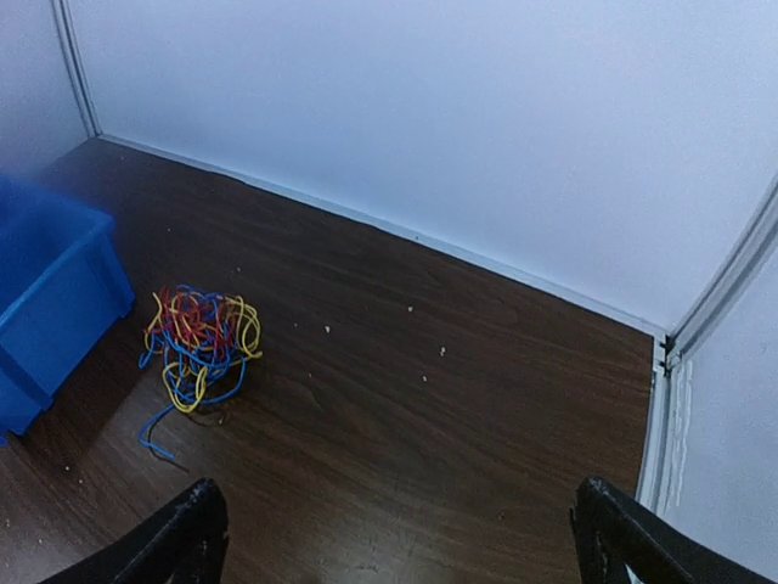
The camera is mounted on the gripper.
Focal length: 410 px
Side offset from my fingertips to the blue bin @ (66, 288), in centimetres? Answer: left: 31.2
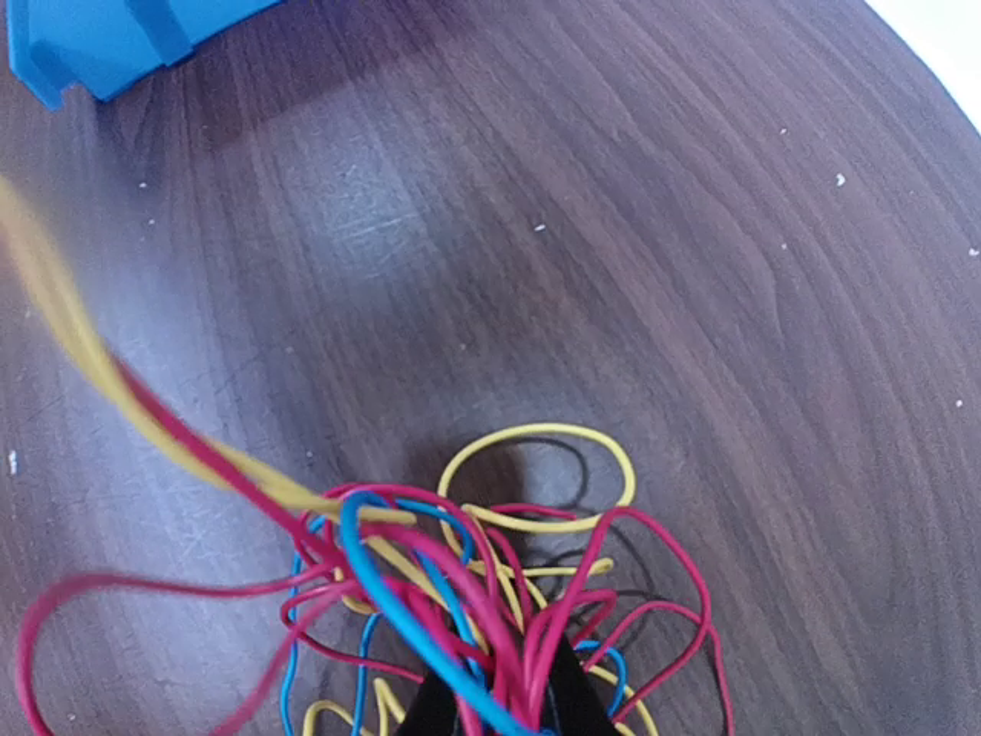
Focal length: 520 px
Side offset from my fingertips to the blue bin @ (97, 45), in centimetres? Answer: left: 18.3
